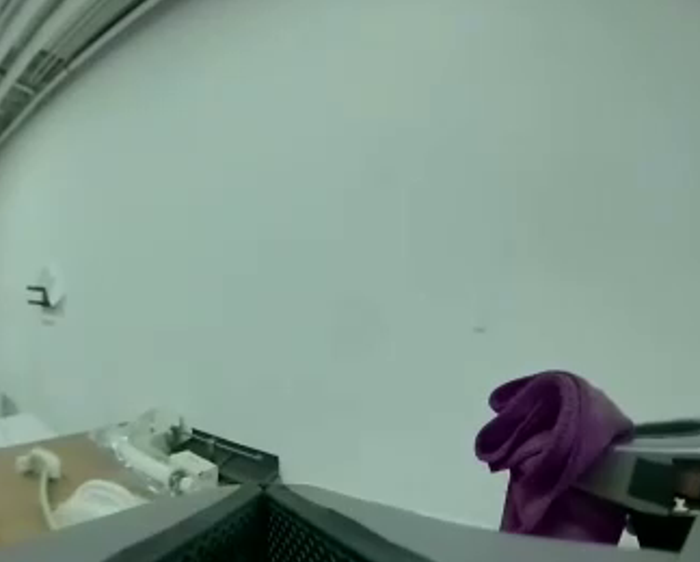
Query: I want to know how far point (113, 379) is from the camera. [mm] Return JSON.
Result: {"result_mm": 923}
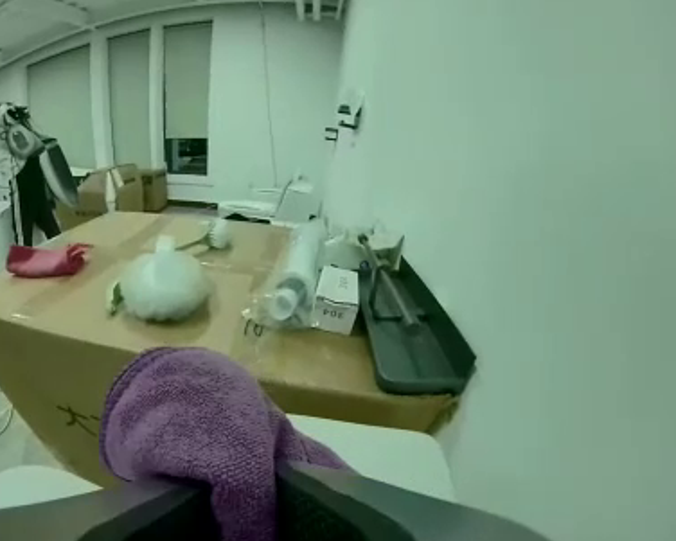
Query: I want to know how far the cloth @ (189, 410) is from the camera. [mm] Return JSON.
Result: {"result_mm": 76}
